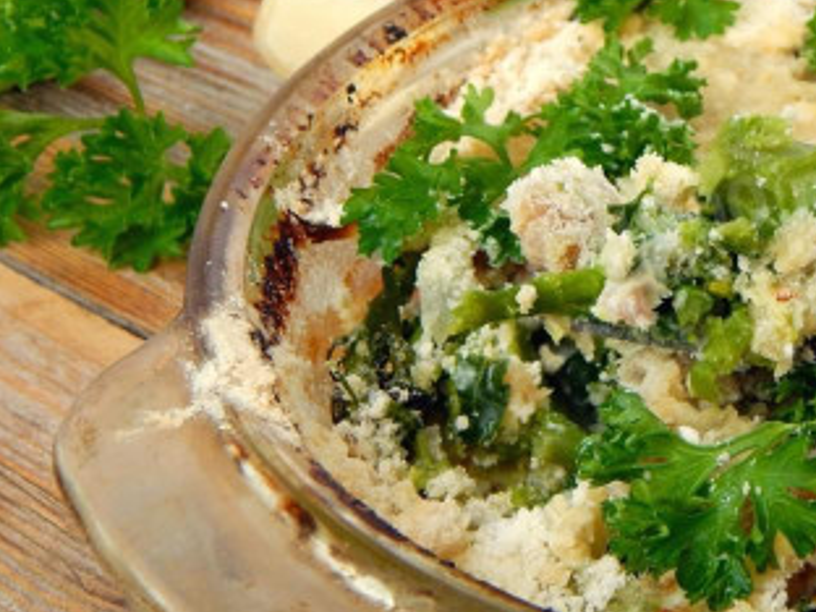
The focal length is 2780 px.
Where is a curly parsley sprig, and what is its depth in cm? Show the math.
Position in the image: (490, 166)
Edge pixels: (343, 221), (699, 79)
Span in the image = sqrt((699 - 343)**2 + (221 - 79)**2) = 383 px
Physical span ~ 6.3 cm
Distance = focal length * physical span / span in the image = 2780 * 6.3 / 383 = 45.7 cm
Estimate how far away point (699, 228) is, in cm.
42.8
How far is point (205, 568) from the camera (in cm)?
38.6
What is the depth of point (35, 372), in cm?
49.8
